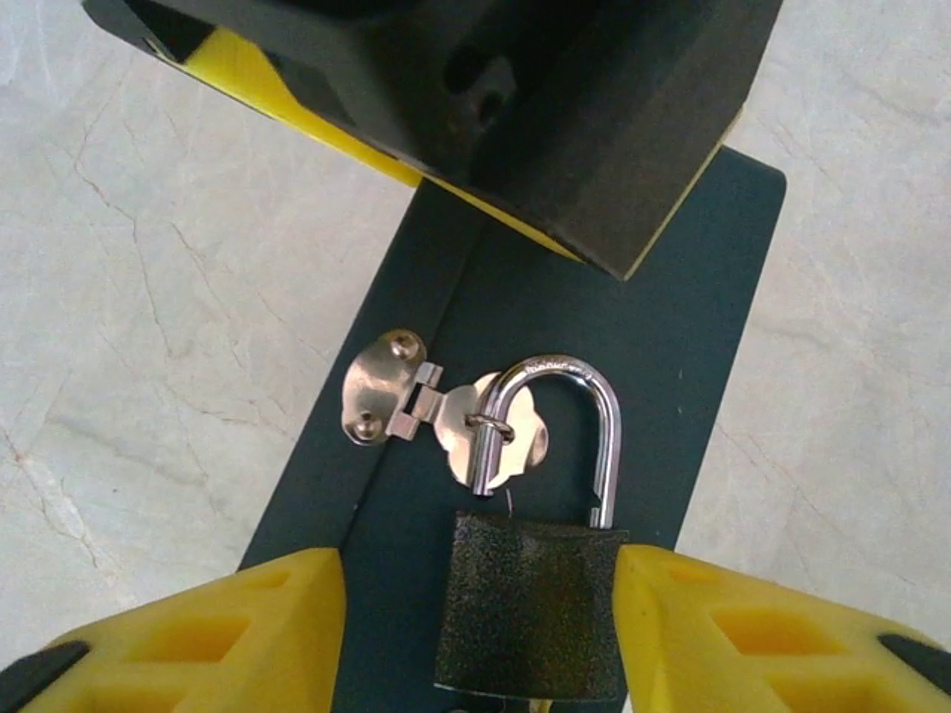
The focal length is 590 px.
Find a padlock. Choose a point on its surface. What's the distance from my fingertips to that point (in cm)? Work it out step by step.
Where the fingertips would meet: pixel (477, 578), depth ~ 9.3 cm
Padlock: pixel (526, 632), depth ~ 10.4 cm
Forward = object depth - fingertip depth = 10.4 - 9.3 = 1.1 cm
Right of the fingertips ~ 0.9 cm
Down from the fingertips ~ 1.4 cm
Distance = sqrt(forward**2 + right**2 + down**2) = sqrt(1.1**2 + 0.9**2 + 1.4**2) = 2.0 cm
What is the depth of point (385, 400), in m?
0.109
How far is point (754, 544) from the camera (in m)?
0.239
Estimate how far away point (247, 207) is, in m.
0.247
